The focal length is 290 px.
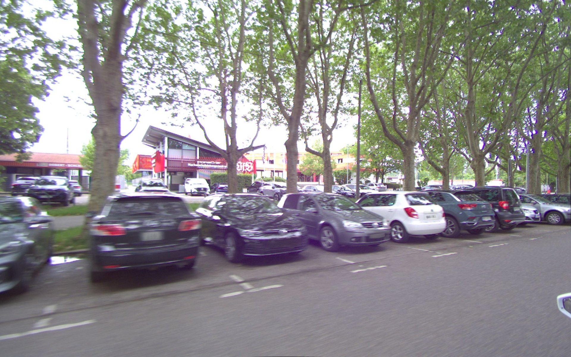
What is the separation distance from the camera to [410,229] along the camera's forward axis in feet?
27.3

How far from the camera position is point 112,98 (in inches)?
350

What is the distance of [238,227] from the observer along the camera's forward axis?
5.94 meters

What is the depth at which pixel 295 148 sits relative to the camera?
11630 mm

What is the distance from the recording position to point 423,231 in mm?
8491

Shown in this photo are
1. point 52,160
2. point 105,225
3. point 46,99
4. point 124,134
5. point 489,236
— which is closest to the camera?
point 105,225

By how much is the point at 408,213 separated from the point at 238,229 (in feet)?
16.3

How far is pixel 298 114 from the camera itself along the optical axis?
11199 mm

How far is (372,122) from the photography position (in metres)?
34.9

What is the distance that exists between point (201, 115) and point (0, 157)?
84.7ft

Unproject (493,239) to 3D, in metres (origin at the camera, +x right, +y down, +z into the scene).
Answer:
(6.06, 1.66, 8.64)

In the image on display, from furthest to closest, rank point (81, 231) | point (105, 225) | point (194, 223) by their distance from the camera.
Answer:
point (81, 231)
point (194, 223)
point (105, 225)

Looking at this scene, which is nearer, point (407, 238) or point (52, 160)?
point (407, 238)

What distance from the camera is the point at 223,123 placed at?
16.8 metres

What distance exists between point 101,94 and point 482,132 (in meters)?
44.2

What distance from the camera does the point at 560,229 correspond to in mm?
10692

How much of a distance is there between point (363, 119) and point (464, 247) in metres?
28.5

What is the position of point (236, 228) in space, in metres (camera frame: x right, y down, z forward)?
(-1.04, 0.94, 5.93)

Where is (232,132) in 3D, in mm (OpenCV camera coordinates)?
(-3399, -2826, 17960)

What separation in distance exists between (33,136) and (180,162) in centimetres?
1475

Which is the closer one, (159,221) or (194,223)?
(159,221)

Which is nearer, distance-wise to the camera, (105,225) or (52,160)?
(105,225)

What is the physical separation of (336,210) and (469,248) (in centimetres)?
343
